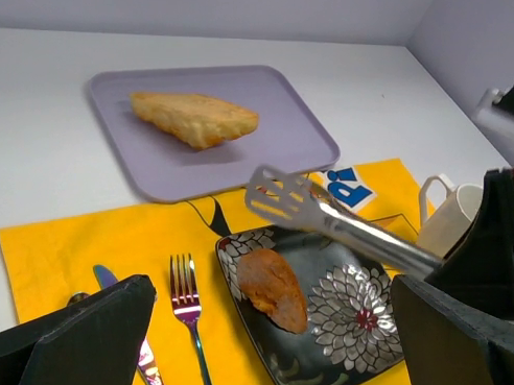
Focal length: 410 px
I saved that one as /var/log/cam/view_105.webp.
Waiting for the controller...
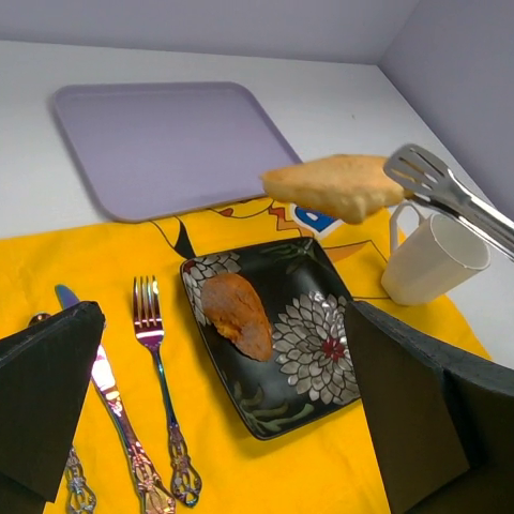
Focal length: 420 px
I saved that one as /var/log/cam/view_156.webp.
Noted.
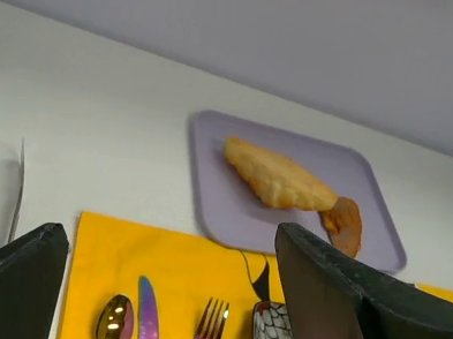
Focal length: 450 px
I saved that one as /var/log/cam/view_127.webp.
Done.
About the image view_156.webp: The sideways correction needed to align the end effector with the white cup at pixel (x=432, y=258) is 22.5 cm to the right.
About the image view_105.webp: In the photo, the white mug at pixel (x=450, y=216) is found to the right of the gripper.
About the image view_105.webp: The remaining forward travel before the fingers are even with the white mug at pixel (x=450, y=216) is 23.9 cm.
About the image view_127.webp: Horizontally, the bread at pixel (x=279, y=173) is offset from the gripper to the right.
